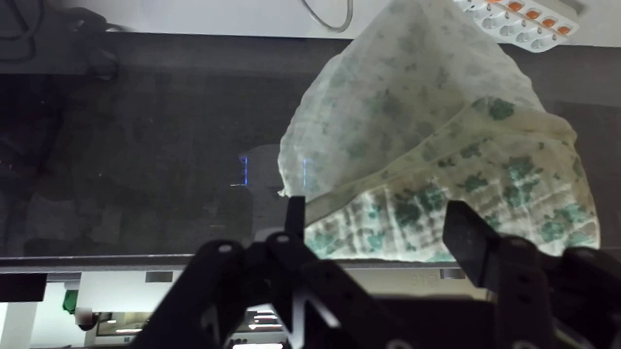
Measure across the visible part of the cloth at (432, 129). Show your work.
True size ≈ 17.6 cm
Opposite edges: (282, 138), (566, 122)
Size in the image = √((566 − 282)² + (138 − 122)²) = 284 px
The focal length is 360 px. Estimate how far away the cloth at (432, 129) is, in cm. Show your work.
Distance = focal length × true size ÷ size in the image = 360 × 17.6 ÷ 284 = 22.3 cm
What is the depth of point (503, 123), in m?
0.199
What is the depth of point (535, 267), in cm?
10.2
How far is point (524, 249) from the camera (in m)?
0.118
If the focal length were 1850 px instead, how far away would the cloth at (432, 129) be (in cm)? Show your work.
Distance = focal length × true size ÷ size in the image = 1850 × 17.6 ÷ 284 = 114.6 cm
